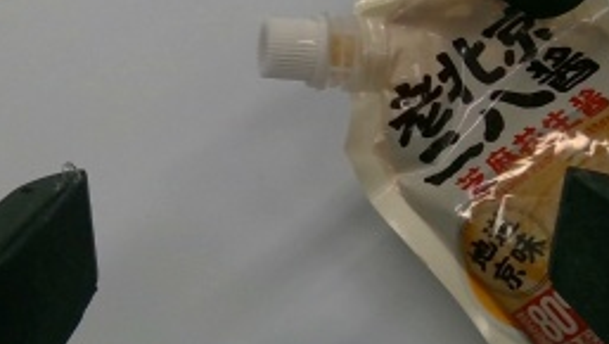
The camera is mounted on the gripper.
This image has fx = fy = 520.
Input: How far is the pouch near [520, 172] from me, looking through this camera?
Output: The camera is 16.3 centimeters from the pouch near [520, 172].
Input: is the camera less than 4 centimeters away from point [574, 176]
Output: No.
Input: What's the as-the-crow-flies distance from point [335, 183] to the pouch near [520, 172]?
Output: It's about 6.9 centimeters.
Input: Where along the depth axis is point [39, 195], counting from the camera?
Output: Point [39, 195] sits about 8.2 centimeters away.
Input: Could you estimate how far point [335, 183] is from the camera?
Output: 20.6 centimeters, roughly.
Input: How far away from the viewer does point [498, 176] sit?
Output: Roughly 16.5 centimeters from the viewpoint.
